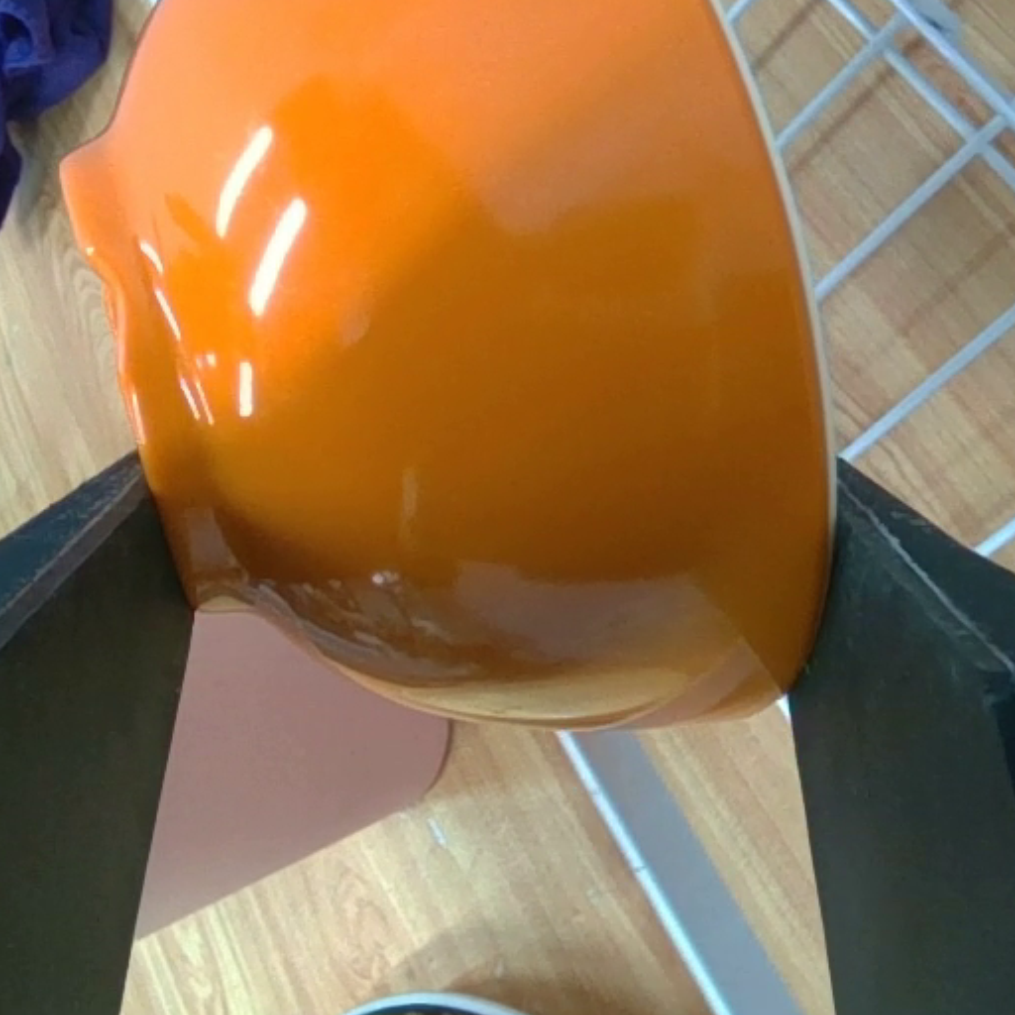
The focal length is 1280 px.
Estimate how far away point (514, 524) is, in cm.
11.0
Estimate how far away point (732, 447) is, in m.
0.109
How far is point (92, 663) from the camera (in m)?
0.107
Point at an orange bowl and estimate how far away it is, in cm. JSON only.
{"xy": [431, 191], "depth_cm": 10.6}
